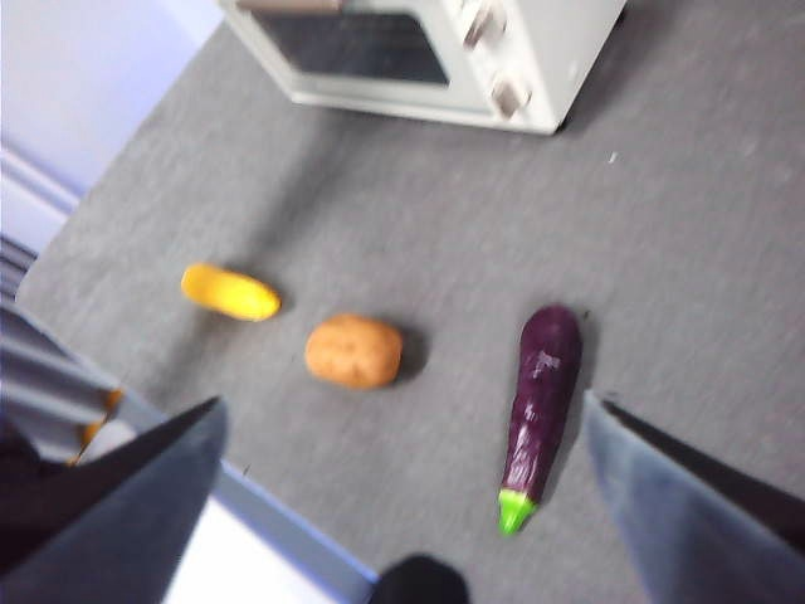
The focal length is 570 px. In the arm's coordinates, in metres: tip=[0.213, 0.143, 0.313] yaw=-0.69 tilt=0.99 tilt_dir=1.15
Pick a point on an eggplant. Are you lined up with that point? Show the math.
Eggplant: at (551, 336)
Where the gripper would land if it went straight down: (578, 573)
Error right in the picture: about 0.010 m (as if seen from straight overhead; perspective puts the point's pixel left of the landing spot)
Error up in the picture: about 0.150 m
Picture right, in the arm's axes = (cos(yaw), sin(yaw)) = (cos(-0.69), sin(-0.69)) = (0.771, -0.637)
Picture up, in the arm's axes = (-sin(yaw), cos(yaw)) = (0.637, 0.771)
Move = error right * picture right + error up * picture up = 0.010 * (0.771, -0.637) + 0.150 * (0.637, 0.771) = (0.103, 0.109) m
Target = tip + move = (0.213, 0.143) + (0.103, 0.109) = (0.316, 0.252) m
Distance to move = sqrt(0.103^2 + 0.109^2) = 0.150 m
Lined up (within 0.02 m)? 0.150 >= 0.02, so no
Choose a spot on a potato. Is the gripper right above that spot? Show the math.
Potato: at (354, 351)
Where the gripper would land if it went straight down: (578, 573)
Error right in the picture: about -0.147 m
Error up in the picture: about 0.161 m
Picture right, in the arm's axes = (cos(yaw), sin(yaw)) = (cos(-0.69), sin(-0.69)) = (0.771, -0.637)
Picture up, in the arm's axes = (-sin(yaw), cos(yaw)) = (0.637, 0.771)
Move = error right * picture right + error up * picture up = -0.147 * (0.771, -0.637) + 0.161 * (0.637, 0.771) = (-0.011, 0.218) m
Target = tip + move = (0.213, 0.143) + (-0.011, 0.218) = (0.202, 0.361) m
Distance to move = sqrt((-0.011)^2 + 0.218^2) = 0.218 m
Lined up (within 0.02 m)? 0.218 >= 0.02, so no
